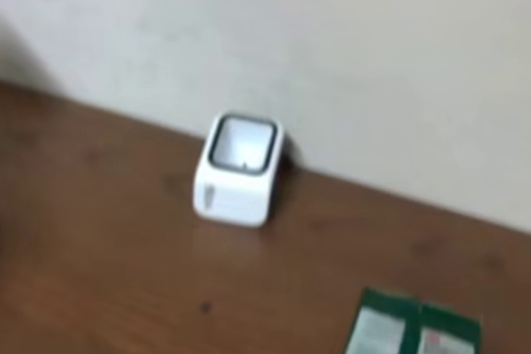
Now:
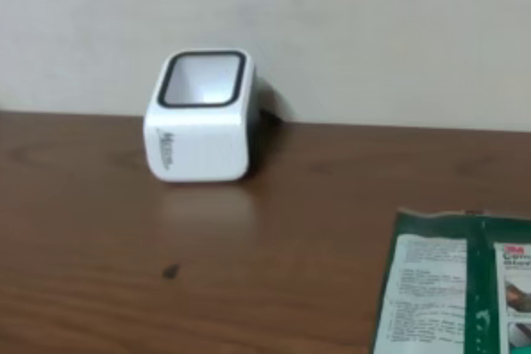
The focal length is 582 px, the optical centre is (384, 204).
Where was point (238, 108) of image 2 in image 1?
[267, 177]
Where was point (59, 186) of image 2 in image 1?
[124, 203]
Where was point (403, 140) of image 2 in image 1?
[383, 206]
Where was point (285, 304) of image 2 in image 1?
[279, 351]
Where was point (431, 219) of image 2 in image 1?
[387, 297]
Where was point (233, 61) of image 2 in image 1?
[268, 130]
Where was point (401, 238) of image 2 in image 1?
[363, 312]
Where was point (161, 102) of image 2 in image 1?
[210, 160]
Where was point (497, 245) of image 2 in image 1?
[424, 333]
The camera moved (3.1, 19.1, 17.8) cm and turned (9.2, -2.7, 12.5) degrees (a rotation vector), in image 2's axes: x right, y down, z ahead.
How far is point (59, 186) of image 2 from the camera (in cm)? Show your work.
In image 1: (124, 203)
Lens distortion: small
Without the rotation = (124, 203) rotated by (-9.2, 2.7, -12.5) degrees = (167, 349)
Parallax in y = 349 - 186 = 163 px
Pixels from centre = 349 - 204 = 145 px
Depth = (focal length × move down - pixels from centre × move ahead) / parallax = (582 × 19.1 - 145 × 17.8) / 163 = (11116.2 - 2581) / 163 = 8535.2 / 163 = 52.4 cm
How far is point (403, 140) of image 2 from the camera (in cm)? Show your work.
In image 1: (383, 206)
Lens distortion: small
Without the rotation = (383, 206) rotated by (-9.2, 2.7, -12.5) degrees = (421, 297)
Parallax in y = 297 - 140 = 157 px
Pixels from centre = 297 - 204 = 93 px
Depth = (focal length × move down - pixels from centre × move ahead) / parallax = (582 × 19.1 - 93 × 17.8) / 157 = (11116.2 - 1655.4) / 157 = 9460.8 / 157 = 60.3 cm
